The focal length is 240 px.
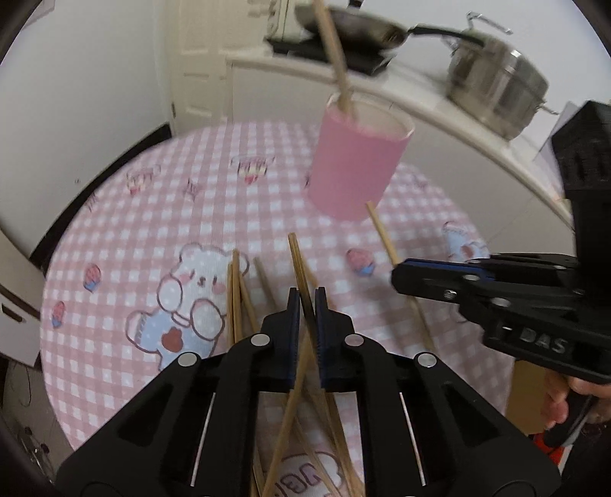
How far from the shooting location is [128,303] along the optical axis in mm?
157

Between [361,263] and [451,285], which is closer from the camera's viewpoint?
[451,285]

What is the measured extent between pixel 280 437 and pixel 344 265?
0.512 ft

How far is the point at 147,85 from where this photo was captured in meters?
1.008

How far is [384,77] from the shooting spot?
43.2cm

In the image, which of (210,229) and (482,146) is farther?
(482,146)

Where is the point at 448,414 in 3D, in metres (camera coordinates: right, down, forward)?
(0.037, 0.047, 0.040)

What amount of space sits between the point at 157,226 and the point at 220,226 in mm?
71

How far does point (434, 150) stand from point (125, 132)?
1.633 metres

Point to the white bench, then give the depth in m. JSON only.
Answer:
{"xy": [420, 95], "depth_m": 0.402}

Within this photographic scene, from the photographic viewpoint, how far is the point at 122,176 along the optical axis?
24.0 cm

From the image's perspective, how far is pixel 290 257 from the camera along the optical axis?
0.689 ft

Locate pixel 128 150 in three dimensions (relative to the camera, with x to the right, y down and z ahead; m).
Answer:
(-1.186, -0.559, 1.151)

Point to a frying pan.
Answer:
(354, 25)

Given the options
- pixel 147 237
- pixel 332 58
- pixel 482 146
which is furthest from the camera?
pixel 482 146

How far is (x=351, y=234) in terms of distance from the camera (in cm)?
23.5

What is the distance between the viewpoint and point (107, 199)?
21.5 centimetres

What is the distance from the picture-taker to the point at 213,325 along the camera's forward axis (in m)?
0.164

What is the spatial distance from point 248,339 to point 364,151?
154 mm
